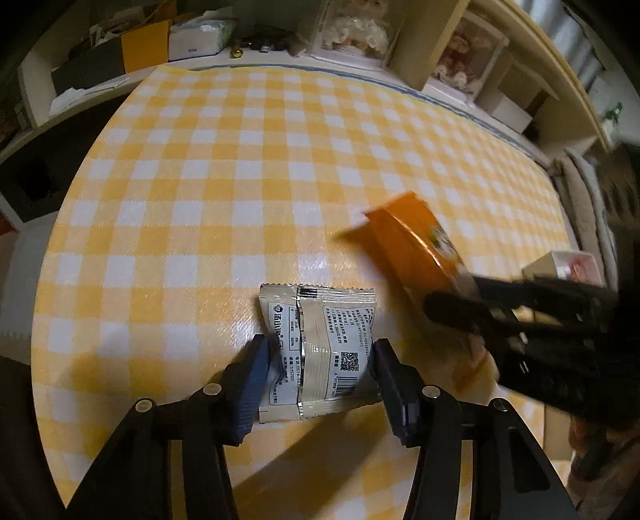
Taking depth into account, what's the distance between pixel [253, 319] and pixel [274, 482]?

9.4 cm.

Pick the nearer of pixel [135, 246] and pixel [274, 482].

Pixel [274, 482].

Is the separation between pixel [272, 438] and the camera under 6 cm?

No.

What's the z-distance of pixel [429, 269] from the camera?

13.0 cm.

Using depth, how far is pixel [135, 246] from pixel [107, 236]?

2.8 cm.

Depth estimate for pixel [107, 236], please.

12.5 cm.

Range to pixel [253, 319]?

13.1 cm.

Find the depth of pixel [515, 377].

8.7 cm.

